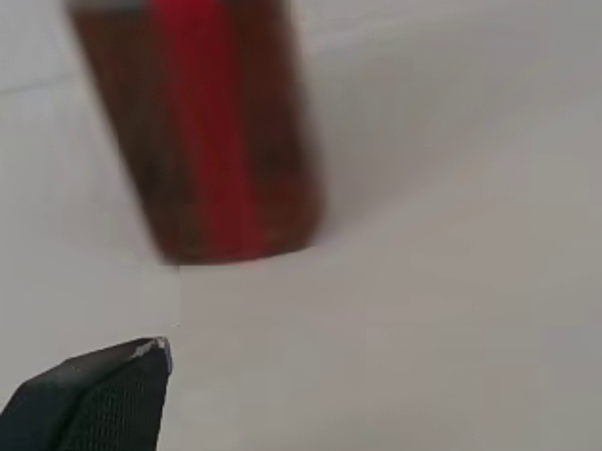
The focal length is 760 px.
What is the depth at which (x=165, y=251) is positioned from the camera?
187 mm

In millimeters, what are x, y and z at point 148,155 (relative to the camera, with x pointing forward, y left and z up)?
(172, 33, 15)

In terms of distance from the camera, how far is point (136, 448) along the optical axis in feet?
0.287

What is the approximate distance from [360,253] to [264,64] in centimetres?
4.9

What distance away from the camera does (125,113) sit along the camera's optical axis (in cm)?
16.8

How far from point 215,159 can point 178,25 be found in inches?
1.17

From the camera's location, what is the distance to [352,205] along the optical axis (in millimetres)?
194

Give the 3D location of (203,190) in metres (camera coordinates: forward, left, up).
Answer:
(0.175, 0.022, 0.008)

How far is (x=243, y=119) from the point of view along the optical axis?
0.549ft

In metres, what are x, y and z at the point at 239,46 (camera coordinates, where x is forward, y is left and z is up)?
(0.160, 0.012, 0.036)

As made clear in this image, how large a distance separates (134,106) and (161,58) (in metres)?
0.013

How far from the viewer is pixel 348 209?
19.3 cm

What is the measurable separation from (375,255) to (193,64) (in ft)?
0.196

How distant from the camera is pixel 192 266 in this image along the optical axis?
185mm

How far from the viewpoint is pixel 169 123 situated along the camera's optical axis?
166 millimetres

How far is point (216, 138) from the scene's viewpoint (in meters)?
0.168
